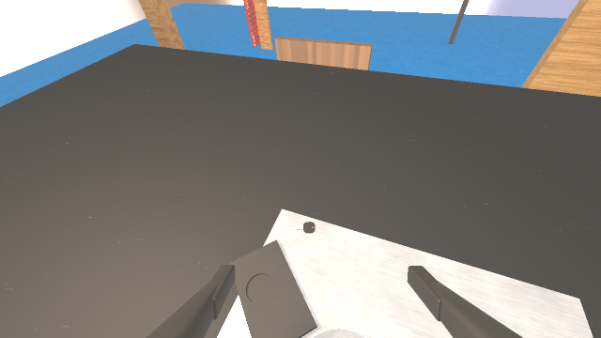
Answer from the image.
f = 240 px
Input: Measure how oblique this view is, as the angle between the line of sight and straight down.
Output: 43 degrees
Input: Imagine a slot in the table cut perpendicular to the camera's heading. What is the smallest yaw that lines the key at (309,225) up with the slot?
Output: 1 degree
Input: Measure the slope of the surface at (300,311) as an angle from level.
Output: 0 degrees
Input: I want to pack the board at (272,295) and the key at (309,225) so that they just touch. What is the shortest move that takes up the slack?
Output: 3 cm
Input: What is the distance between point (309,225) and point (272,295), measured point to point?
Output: 14 cm
